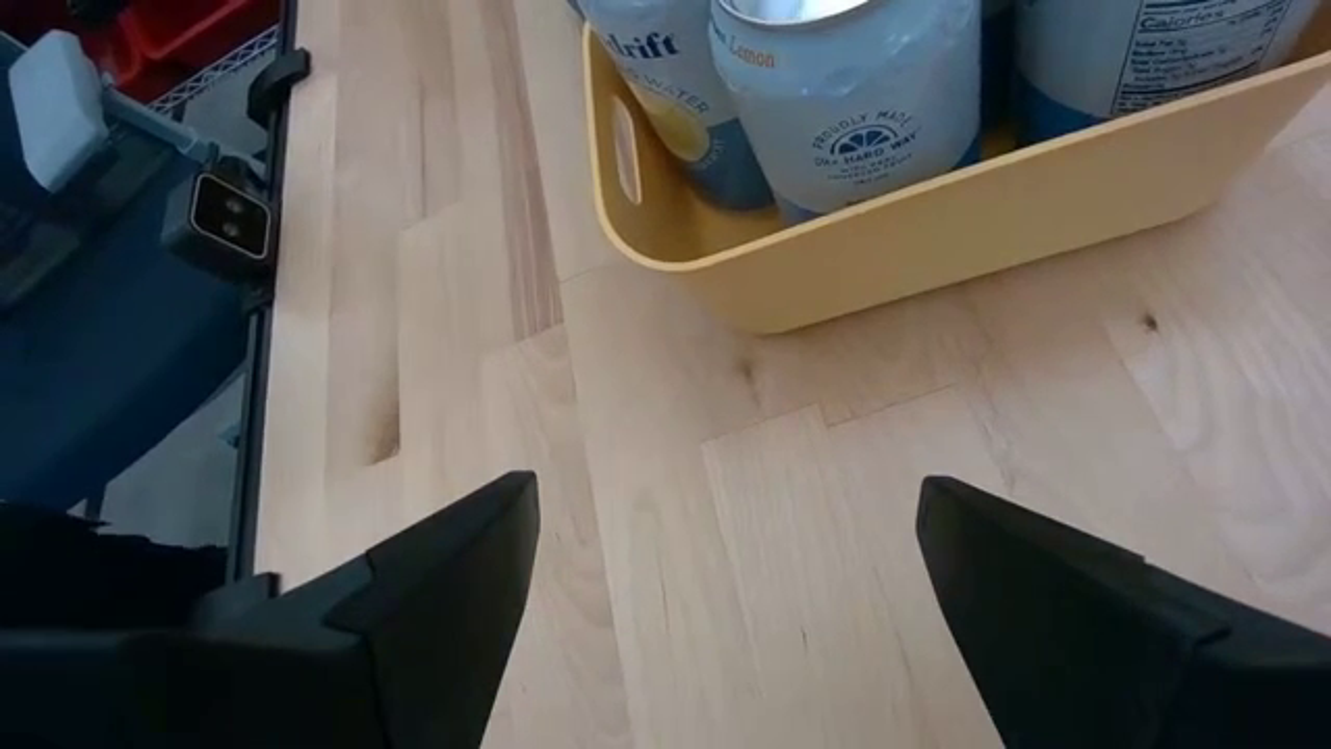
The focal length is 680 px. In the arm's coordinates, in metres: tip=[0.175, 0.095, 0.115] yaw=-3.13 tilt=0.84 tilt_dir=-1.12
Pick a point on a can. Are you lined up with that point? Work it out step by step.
Can: pixel (847, 71)
Where the gripper would land, going straight down: (869, 569)
Error right in the picture: about 0.024 m (as if seen from straight overhead; perspective puts the point's pixel left of the landing spot)
Error up in the picture: about 0.095 m
Picture right, in the arm's axes = (cos(yaw), sin(yaw)) = (cos(-3.13), sin(-3.13)) = (-1.000, -0.012)
Picture up, in the arm's axes = (-sin(yaw), cos(yaw)) = (0.012, -1.000)
Move = error right * picture right + error up * picture up = 0.024 * (-1.000, -0.012) + 0.095 * (0.012, -1.000) = (-0.023, -0.095) m
Target = tip + move = (0.175, 0.095) + (-0.023, -0.095) = (0.152, 0.000) m
Distance to move = sqrt((-0.023)^2 + (-0.095)^2) = 0.098 m
Lined up (within 0.02 m)? 0.098 >= 0.02, so no
